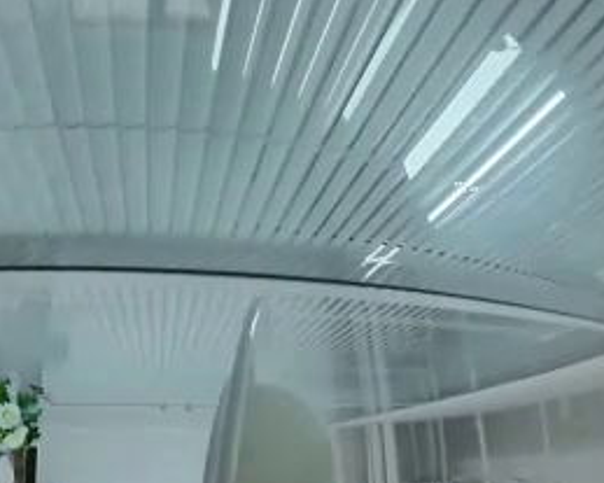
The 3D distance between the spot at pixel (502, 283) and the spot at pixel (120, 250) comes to 21.5 inches.
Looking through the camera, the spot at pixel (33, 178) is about 10.6 inches away.
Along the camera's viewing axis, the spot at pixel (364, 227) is 16.0 inches out.
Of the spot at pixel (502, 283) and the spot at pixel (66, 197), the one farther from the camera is the spot at pixel (502, 283).
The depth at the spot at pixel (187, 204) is 13.5 inches.
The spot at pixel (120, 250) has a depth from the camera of 14.4 inches.
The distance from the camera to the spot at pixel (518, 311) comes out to 24.0 inches.
